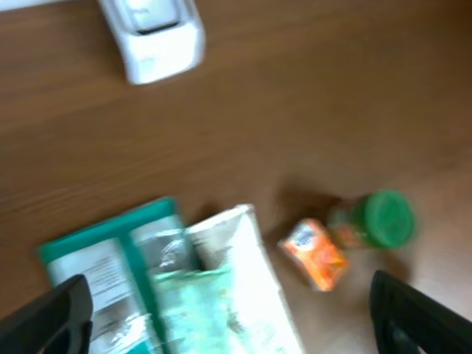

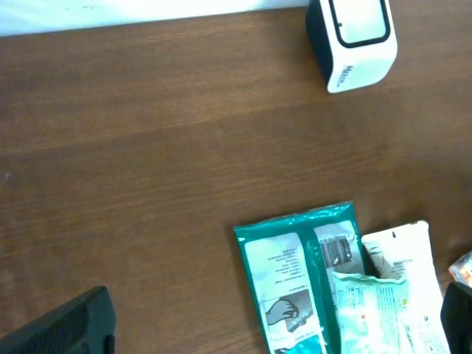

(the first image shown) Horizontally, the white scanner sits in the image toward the left.
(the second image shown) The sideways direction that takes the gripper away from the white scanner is left.
